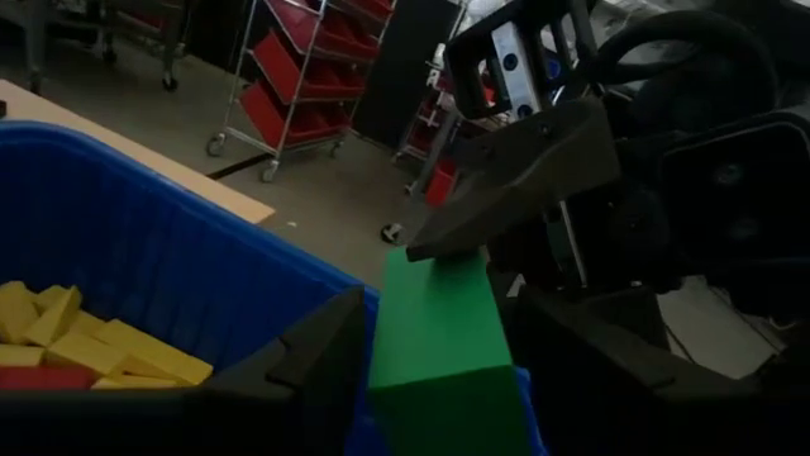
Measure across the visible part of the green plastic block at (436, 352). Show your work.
Physical span: about 3.2 cm
Edges: (372, 352), (509, 352)
Apparent span = 509 - 372 = 137 px
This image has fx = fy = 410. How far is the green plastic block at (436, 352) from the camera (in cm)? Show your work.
Distance = focal length * physical span / apparent span = 410 * 3.2 / 137 = 9.6 cm
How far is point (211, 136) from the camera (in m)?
2.814
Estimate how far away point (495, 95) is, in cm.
17.6
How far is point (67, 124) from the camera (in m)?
0.869
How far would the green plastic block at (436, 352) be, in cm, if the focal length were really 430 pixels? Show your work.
Distance = focal length * physical span / apparent span = 430 * 3.2 / 137 = 10.0 cm
